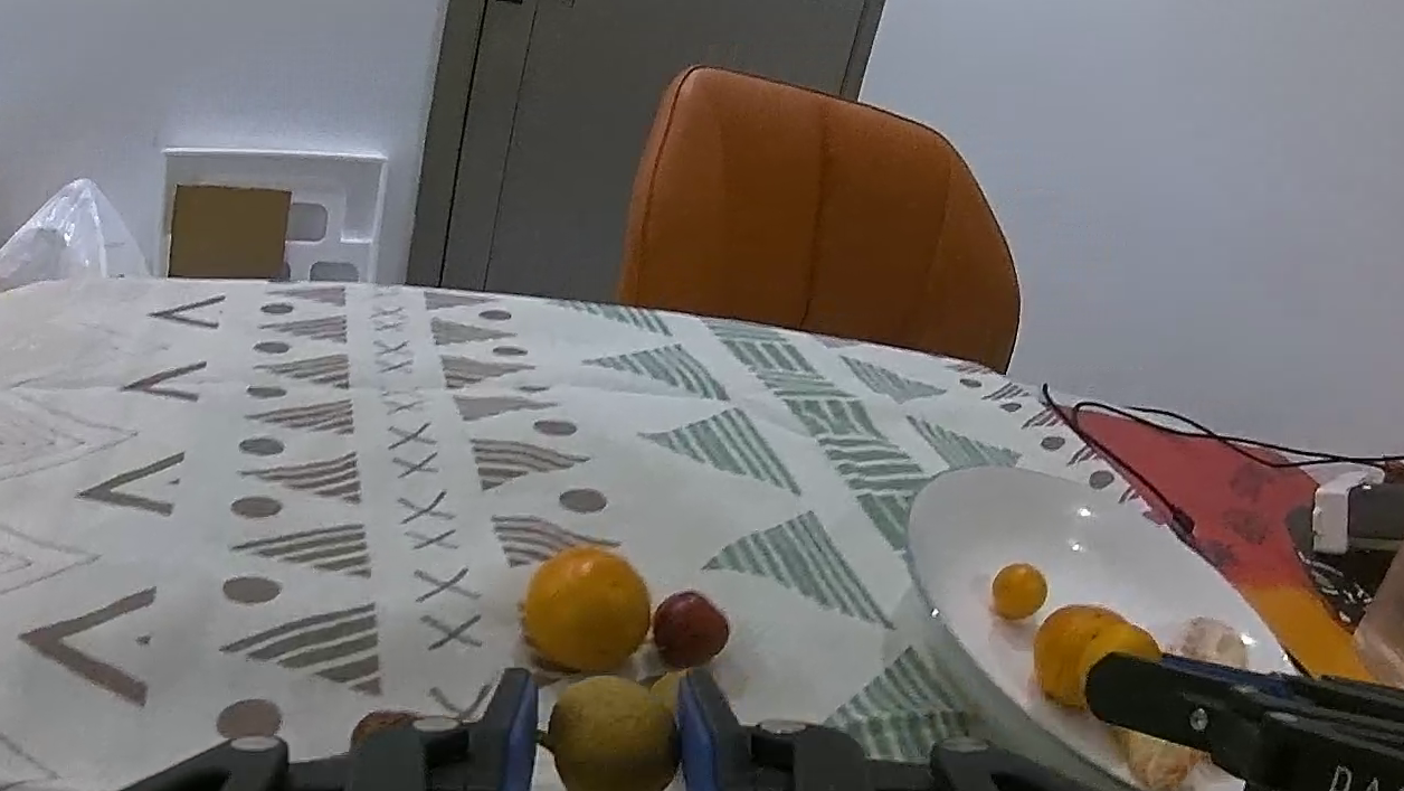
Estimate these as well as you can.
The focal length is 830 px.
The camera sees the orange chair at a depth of 0.81 m.
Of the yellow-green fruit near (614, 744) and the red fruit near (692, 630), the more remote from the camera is the red fruit.
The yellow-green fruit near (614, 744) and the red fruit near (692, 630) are 0.14 m apart.
